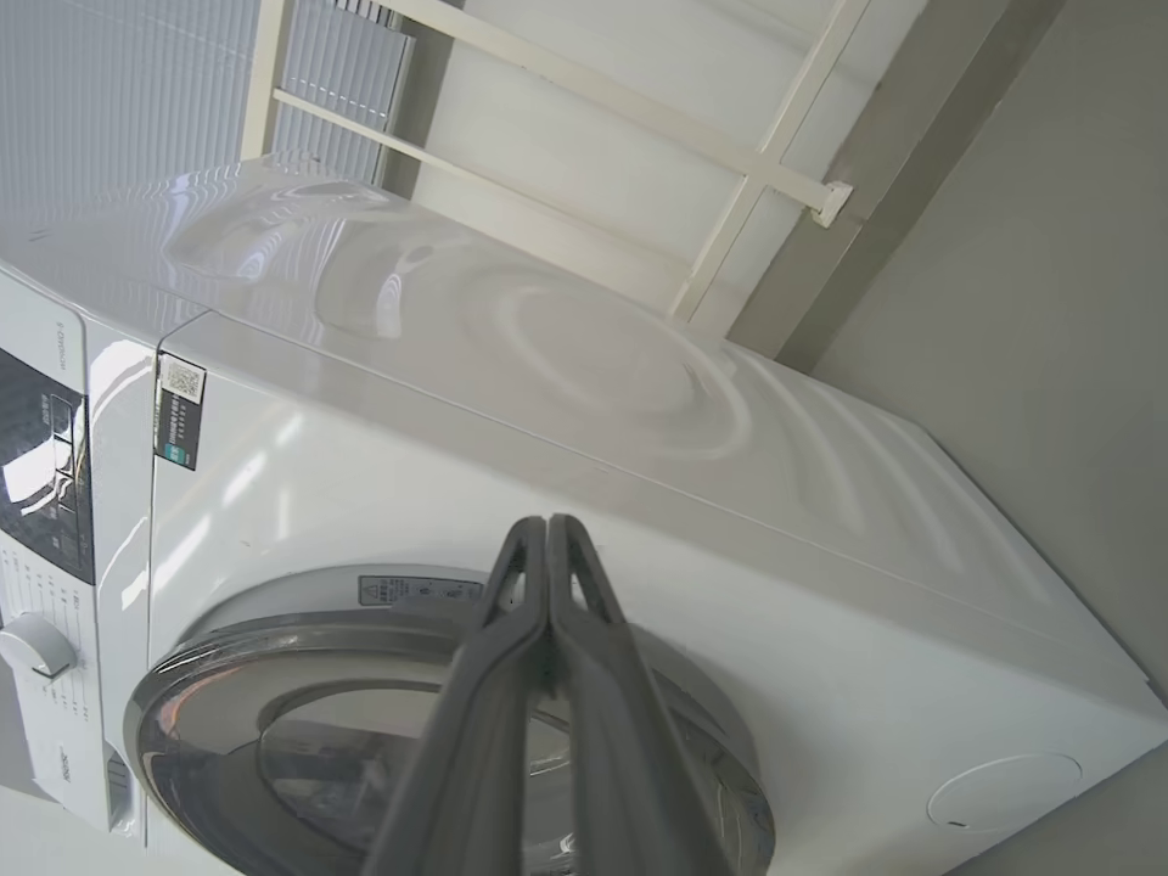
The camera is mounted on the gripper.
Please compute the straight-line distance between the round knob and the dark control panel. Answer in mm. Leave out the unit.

179

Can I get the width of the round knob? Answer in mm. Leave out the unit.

54

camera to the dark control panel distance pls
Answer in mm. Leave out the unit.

340

